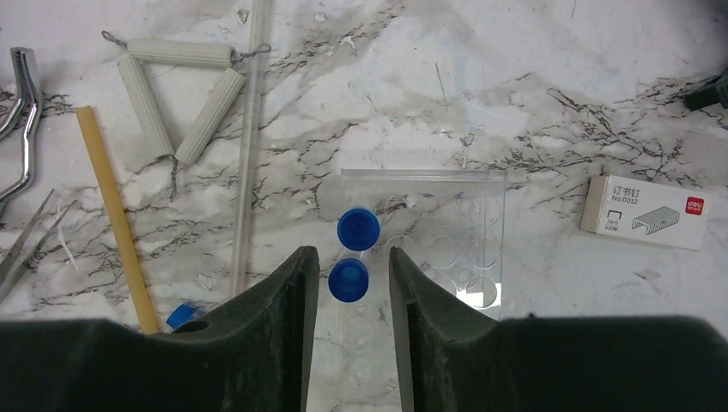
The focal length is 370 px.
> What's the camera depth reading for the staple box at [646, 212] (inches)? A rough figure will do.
7 inches
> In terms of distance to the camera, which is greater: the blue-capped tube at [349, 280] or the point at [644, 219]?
the point at [644, 219]
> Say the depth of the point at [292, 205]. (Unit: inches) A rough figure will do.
8 inches
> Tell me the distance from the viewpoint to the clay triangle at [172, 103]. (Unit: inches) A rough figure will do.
8 inches
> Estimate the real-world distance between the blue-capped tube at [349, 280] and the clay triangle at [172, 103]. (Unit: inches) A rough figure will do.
6 inches
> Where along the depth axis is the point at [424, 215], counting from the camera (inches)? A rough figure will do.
8 inches
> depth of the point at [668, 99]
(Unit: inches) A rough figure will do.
8 inches
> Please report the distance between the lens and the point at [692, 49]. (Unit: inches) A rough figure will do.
8 inches
